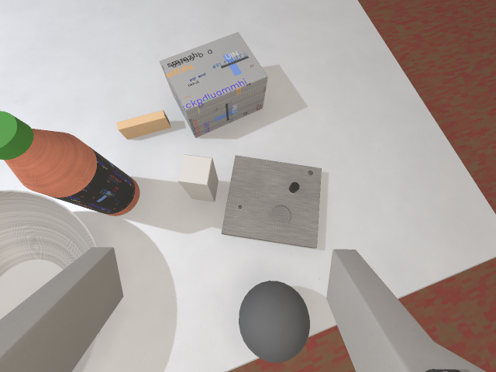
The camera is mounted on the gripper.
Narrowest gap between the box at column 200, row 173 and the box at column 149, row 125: 0.09m
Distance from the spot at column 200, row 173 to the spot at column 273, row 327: 0.16m
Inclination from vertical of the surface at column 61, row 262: 59°
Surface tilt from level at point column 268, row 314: 23°
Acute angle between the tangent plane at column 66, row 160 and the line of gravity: 24°
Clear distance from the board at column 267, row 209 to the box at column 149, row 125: 0.11m
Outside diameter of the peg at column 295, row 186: 0.01m
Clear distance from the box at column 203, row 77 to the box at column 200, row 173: 0.06m
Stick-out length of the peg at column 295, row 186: 0.01m
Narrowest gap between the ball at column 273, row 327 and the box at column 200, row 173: 0.11m
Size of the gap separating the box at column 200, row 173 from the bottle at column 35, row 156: 0.07m
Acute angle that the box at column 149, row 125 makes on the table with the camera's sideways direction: 19°
